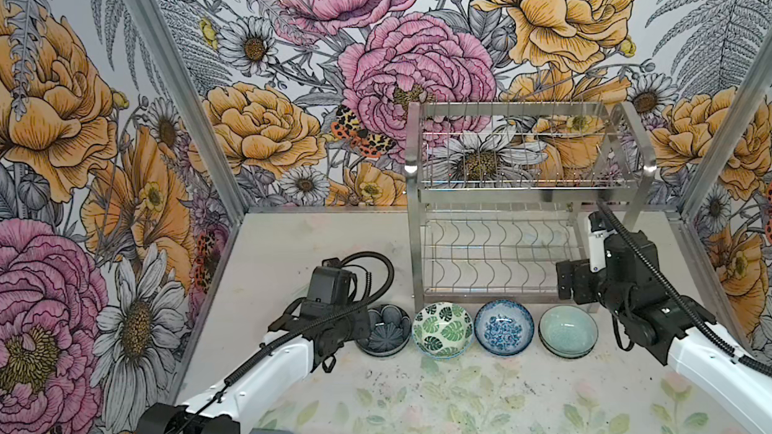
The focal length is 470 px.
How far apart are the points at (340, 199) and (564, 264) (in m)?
0.698
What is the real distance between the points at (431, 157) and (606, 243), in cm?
60.3
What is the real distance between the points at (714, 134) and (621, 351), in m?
0.704
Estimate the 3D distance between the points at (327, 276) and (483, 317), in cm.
37.6
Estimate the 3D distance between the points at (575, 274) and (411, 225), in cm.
29.1
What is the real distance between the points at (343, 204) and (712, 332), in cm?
95.1
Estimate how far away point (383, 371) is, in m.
0.936
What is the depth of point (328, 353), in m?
0.660
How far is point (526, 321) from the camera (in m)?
0.952
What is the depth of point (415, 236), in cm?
85.0
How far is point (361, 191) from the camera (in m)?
1.222
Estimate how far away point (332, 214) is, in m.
1.228
